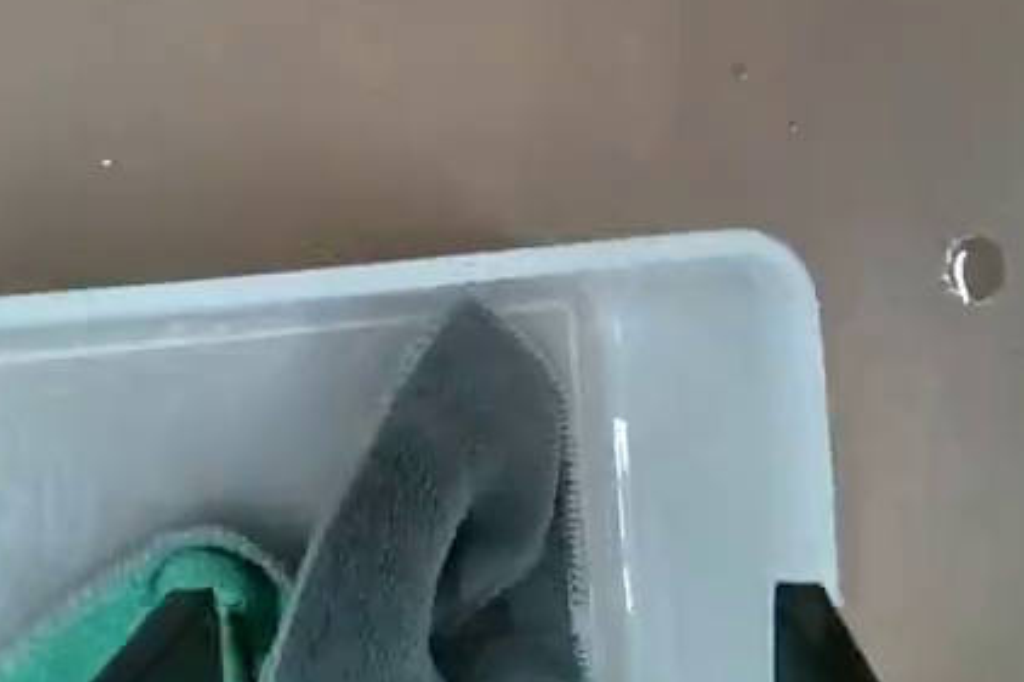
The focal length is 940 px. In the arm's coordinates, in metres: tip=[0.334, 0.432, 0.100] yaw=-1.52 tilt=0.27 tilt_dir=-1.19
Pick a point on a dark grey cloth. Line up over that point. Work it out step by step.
Dark grey cloth: at (445, 573)
Going straight down, the gripper lands at: (459, 504)
Gap right in the picture ≈ -0.003 m
Gap up in the picture ≈ -0.018 m
Picture right, in the arm's axes = (cos(yaw), sin(yaw)) = (cos(-1.52), sin(-1.52)) = (0.051, -0.999)
Picture up, in the arm's axes = (-sin(yaw), cos(yaw)) = (0.999, 0.051)
Move = gap right × picture right + gap up × picture up = -0.003 × (0.051, -0.999) + (-0.018) × (0.999, 0.051) = (-0.018, 0.002) m
Target = tip + move = (0.334, 0.432) + (-0.018, 0.002) = (0.316, 0.434) m
Length of the move = √((-0.018)² + 0.002²) = 0.018 m
Lined up to begin with (within 0.02 m)? 0.018 < 0.02, so yes
